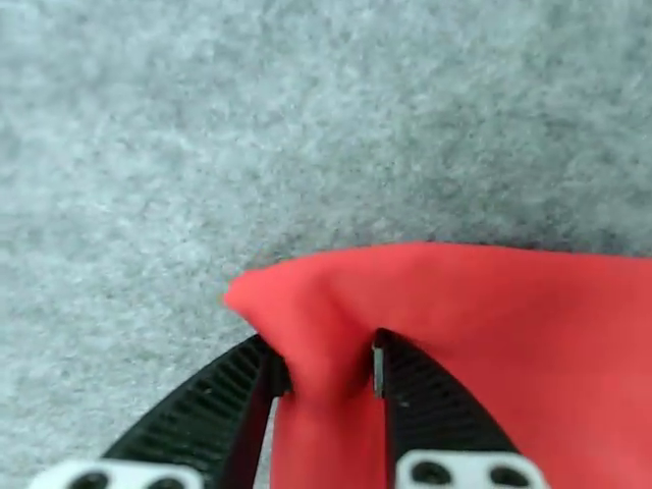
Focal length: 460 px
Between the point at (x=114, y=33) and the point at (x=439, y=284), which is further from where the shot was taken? the point at (x=439, y=284)
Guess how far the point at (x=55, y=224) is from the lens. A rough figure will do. approximately 4 inches
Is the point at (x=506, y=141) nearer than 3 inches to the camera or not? no
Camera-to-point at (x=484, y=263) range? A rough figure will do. approximately 4 inches
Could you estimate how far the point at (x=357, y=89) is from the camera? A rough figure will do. approximately 4 inches
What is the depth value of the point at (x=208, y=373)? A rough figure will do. approximately 4 inches
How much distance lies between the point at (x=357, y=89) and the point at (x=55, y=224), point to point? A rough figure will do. approximately 3 inches
